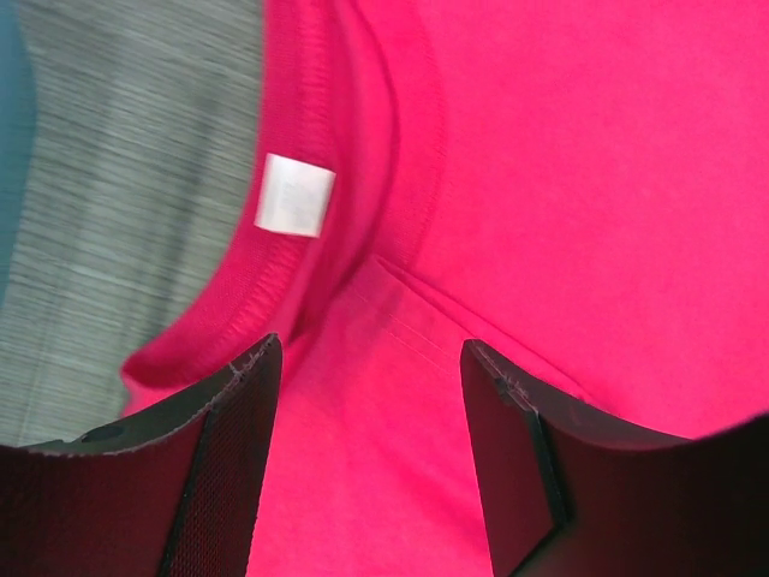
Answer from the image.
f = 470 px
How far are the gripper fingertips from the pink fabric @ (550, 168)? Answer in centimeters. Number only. 11.3
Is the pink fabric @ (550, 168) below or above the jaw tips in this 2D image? above
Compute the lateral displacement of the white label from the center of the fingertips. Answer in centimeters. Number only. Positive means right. -2.7
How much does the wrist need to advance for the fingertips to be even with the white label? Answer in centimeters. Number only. 5.0
